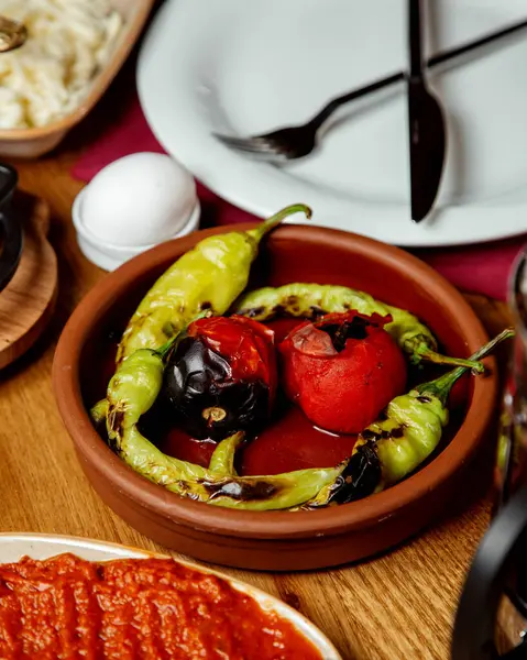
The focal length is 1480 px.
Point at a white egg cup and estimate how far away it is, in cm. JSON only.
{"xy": [118, 252], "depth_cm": 65.2}
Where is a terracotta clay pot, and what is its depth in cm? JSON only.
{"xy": [274, 526], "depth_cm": 51.2}
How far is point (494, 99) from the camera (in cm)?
71.7
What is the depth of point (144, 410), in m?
0.549
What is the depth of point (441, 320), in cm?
59.1
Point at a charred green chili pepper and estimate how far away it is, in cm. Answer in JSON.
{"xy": [344, 303], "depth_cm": 59.2}
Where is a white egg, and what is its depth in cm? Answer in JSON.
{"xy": [139, 200], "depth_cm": 64.3}
